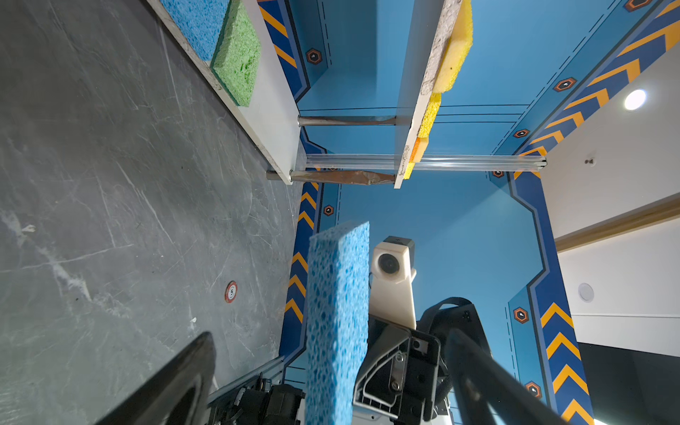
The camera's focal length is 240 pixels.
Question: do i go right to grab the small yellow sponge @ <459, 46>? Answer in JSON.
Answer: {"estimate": true}

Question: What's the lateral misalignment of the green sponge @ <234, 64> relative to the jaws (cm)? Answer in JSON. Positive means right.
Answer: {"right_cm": -12.8}

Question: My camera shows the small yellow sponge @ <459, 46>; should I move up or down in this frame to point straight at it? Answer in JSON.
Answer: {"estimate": "up"}

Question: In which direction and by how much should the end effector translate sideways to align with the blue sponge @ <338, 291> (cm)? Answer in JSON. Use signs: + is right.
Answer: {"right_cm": 0.5}

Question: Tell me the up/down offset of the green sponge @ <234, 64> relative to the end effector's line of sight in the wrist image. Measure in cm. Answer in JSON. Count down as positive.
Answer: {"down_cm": -10.6}

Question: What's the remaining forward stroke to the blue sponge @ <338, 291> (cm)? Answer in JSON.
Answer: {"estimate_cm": 2.7}

